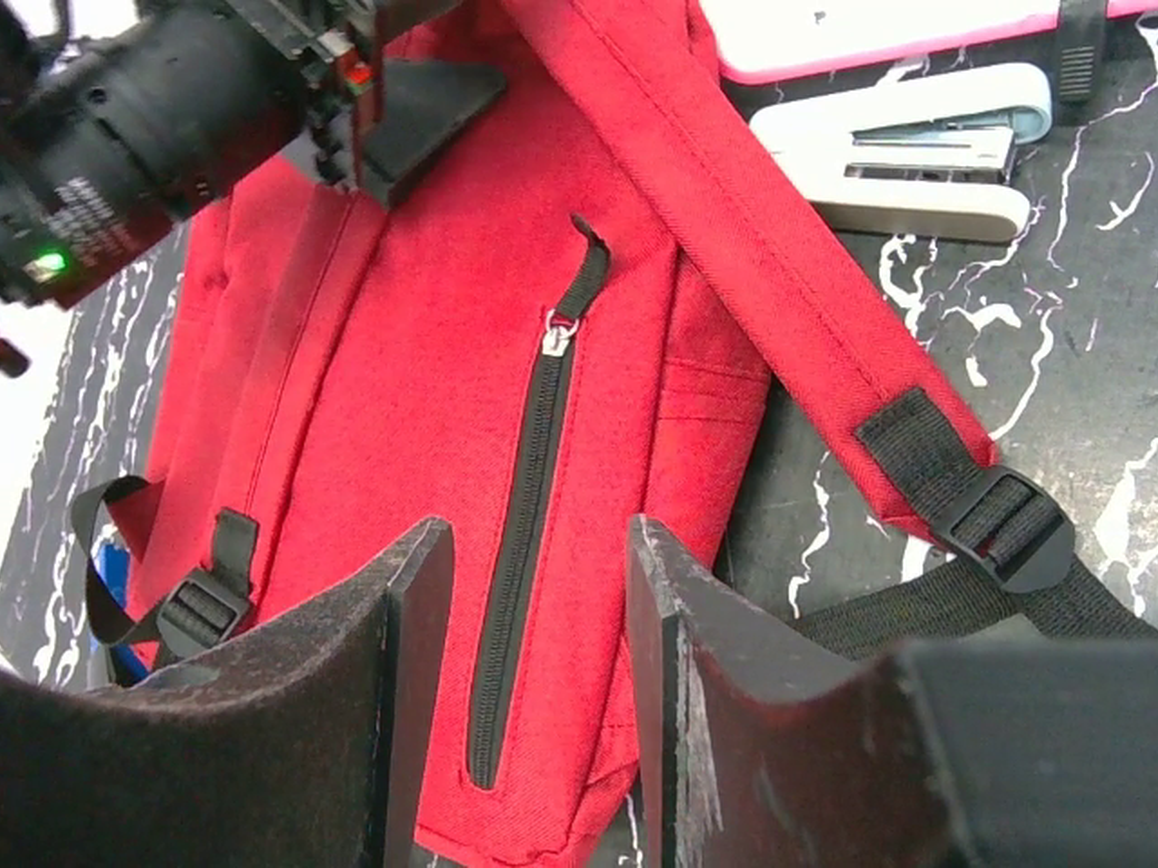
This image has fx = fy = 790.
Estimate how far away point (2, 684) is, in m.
0.037
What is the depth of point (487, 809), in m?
0.281
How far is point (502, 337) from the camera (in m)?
0.290
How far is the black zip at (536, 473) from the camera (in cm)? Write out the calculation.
True span ≈ 19.8 cm
Endpoints: (470, 772), (590, 229)
Span in pixels = √((590 - 470)² + (772 - 229)²) = 556 px
Depth = focal length · true span / span in pixels = 790 · 19.8 / 556 = 28.1 cm
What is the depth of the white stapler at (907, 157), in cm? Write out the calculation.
True span ≈ 5.3 cm
Endpoints: (897, 83), (918, 233)
Span in pixels = √((918 - 897)² + (233 - 83)²) = 151 px
Depth = focal length · true span / span in pixels = 790 · 5.3 / 151 = 27.7 cm
